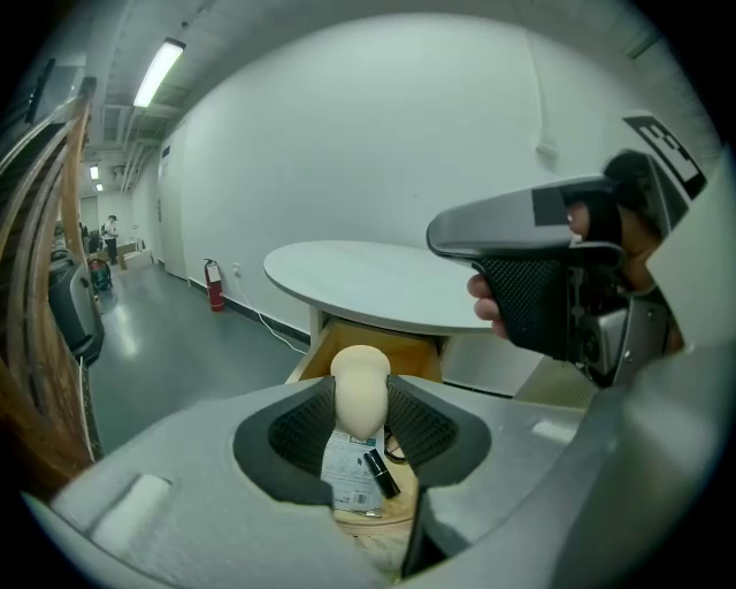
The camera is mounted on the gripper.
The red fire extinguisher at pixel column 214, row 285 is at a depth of 123 cm.
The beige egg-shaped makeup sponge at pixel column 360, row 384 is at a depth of 10 cm.
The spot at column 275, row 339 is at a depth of 117 cm.
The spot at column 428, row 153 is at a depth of 57 cm.
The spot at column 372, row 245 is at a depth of 62 cm.
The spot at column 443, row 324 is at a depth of 16 cm.
